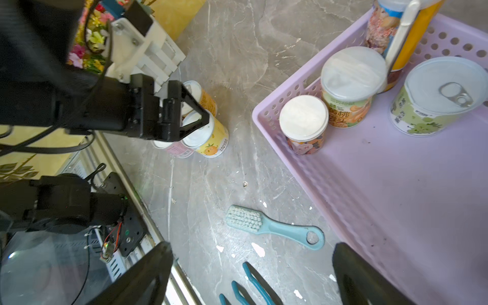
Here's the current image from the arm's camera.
Q1. Left or right of the gripper: the teal brush at pixel <264, 224>?
A1. Looks like right.

Q2. Please estimate how far the lilac basket at pixel <396, 185> lies ahead of the gripper tips along its pointing axis.
A2. About 5.4 in along the axis.

Q3. how far ahead along the gripper direction is the teal brush at pixel <264, 224>
A3. Looks like 5.7 in.

Q4. How should I move, left or right, to get my gripper in line with the lilac basket at pixel <396, 185>?
A4. The answer is right.

